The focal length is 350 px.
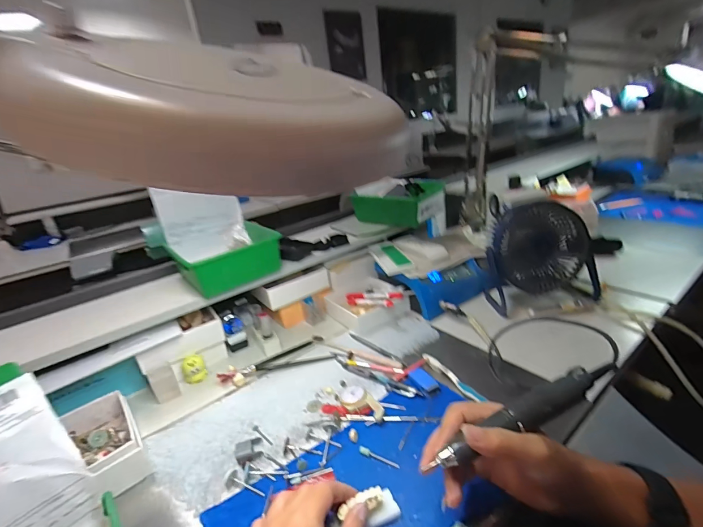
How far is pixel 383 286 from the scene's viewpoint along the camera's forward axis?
72.3cm

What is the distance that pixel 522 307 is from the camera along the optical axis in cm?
62.9

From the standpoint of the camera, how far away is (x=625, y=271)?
84.7cm

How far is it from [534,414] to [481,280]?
1.402ft

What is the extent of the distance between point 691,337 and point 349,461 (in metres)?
0.570

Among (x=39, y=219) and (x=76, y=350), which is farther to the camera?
(x=39, y=219)

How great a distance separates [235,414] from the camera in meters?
0.488

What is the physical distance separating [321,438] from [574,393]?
0.283 metres

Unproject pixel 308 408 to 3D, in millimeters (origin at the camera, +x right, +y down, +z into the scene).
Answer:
(-60, 201, 483)

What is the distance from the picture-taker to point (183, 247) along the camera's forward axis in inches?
25.01

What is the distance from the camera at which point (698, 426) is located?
1.632 ft

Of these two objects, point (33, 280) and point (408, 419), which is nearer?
point (408, 419)

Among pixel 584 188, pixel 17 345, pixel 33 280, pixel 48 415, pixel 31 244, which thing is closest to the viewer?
pixel 48 415

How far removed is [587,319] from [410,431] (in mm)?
376

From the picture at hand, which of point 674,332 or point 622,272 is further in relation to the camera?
point 622,272

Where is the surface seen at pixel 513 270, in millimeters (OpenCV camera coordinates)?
(308, 13, 664)

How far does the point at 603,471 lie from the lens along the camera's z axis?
0.307 meters

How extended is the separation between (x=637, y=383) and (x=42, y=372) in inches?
33.02

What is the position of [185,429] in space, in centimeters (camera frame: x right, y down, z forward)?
(-22.8, 22.8, 47.9)

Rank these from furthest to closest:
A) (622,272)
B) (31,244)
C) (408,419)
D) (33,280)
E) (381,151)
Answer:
(31,244) > (33,280) > (622,272) > (408,419) > (381,151)

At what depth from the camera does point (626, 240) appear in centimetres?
89.5

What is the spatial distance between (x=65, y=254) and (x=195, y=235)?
1.294 m

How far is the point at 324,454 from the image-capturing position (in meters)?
0.408
